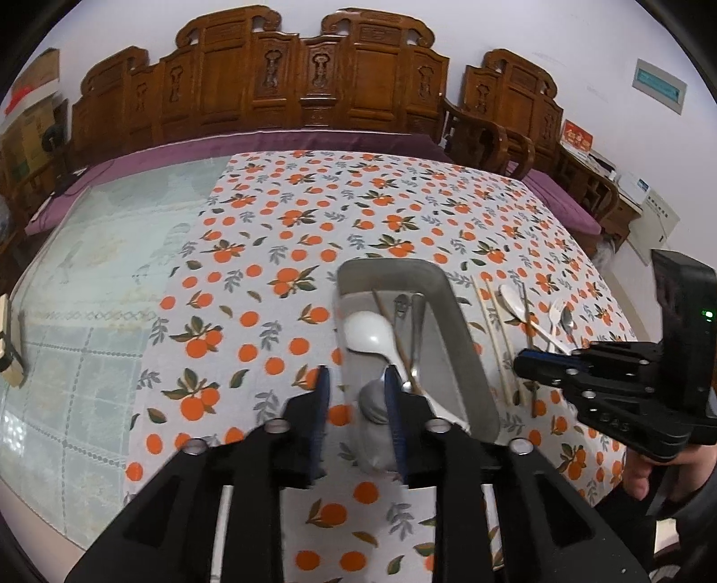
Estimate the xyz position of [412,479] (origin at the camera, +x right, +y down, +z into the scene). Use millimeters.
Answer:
(16, 51, 68)

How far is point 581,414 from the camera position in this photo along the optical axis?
11.4 cm

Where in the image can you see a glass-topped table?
(90, 314)

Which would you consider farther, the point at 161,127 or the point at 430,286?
the point at 161,127

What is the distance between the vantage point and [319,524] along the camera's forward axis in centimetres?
17.4

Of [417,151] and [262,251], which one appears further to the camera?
[417,151]

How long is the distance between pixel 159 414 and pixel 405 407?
0.251m

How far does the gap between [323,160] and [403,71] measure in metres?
0.875

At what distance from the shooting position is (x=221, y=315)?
286 mm

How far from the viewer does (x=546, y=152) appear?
1.163 meters

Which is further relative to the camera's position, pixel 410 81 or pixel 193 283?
pixel 410 81

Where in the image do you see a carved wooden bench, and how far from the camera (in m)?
(314, 81), 0.913 m

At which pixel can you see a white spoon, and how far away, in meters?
(365, 334), 0.270 meters

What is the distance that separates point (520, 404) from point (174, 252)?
505mm

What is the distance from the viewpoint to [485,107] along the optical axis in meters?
1.039

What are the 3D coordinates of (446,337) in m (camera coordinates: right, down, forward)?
(0.098, 0.035, 0.294)

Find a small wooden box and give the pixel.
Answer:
(11, 354)

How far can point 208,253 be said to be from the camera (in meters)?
0.343

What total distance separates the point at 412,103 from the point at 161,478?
4.670 ft

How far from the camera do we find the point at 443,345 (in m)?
0.297

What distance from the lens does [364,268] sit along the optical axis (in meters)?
0.300

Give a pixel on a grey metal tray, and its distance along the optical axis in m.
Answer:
(453,314), 0.279 m
